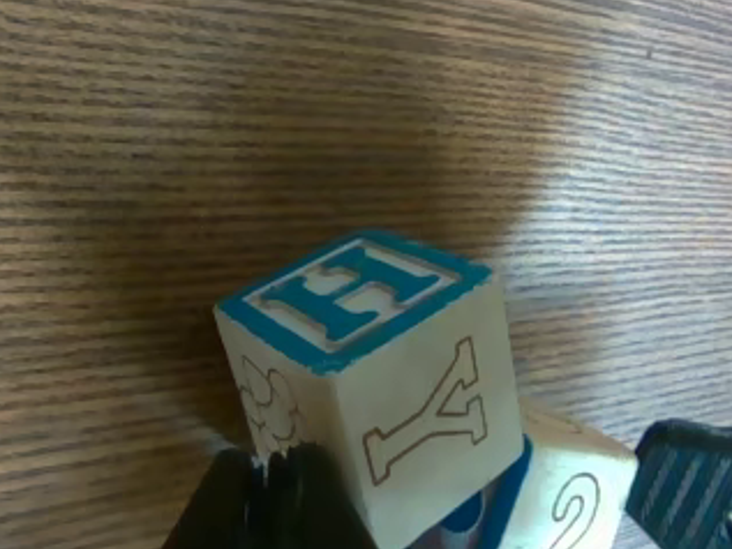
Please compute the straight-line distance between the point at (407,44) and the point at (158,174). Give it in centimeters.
4.7 centimeters.

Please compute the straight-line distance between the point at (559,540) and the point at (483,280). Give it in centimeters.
5.0 centimeters.

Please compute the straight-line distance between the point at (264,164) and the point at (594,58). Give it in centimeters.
7.7 centimeters.

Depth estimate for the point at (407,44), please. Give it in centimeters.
12.0 centimeters.

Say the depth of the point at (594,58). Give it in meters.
0.150 meters.

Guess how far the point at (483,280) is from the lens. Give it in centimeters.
9.9 centimeters.

